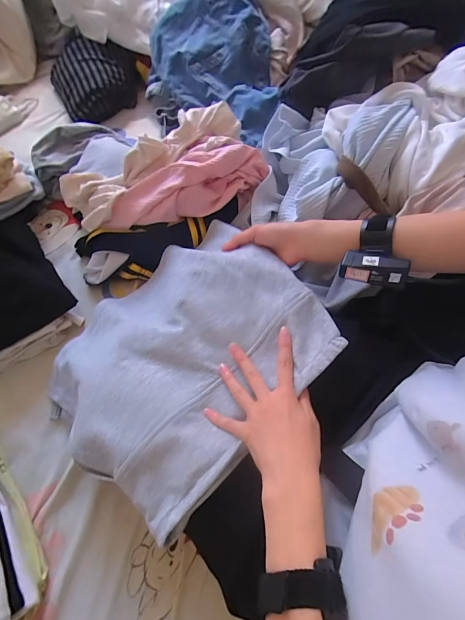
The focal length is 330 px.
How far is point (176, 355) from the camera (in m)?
0.378
